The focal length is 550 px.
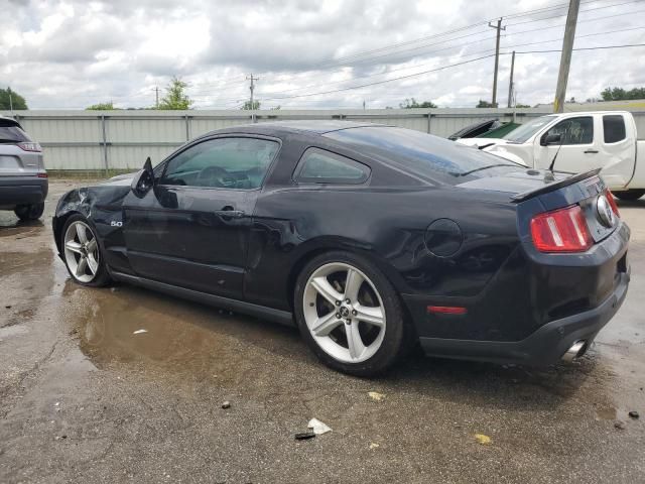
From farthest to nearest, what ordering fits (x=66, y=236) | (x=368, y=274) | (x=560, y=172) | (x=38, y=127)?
(x=38, y=127), (x=66, y=236), (x=560, y=172), (x=368, y=274)

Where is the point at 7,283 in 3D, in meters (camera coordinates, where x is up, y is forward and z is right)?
(-0.40, 5.21, -2.98)

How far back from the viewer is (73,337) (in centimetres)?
381

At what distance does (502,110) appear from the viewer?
18.9 m

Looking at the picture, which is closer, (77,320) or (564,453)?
(564,453)

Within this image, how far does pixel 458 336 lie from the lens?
2.77 metres

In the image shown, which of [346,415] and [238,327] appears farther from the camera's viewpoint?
[238,327]

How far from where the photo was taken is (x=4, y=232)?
823 centimetres

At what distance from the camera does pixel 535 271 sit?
2.54 meters

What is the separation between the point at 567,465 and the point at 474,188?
1342mm

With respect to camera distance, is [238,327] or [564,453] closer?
[564,453]

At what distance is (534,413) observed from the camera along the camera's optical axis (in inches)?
108

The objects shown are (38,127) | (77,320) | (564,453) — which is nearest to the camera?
(564,453)

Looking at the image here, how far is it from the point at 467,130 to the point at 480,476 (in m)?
9.29

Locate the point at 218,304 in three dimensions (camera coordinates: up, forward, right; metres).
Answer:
(-0.43, 3.83, -0.72)

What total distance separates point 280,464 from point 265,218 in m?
1.52

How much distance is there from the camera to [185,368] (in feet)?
10.8

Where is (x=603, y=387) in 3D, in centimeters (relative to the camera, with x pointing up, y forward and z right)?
(-79, 299, 152)

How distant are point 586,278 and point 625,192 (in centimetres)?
989

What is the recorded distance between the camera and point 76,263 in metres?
5.13

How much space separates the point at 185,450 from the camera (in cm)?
244

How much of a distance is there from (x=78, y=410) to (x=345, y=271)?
156 centimetres

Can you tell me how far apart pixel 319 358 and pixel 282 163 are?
48.2 inches
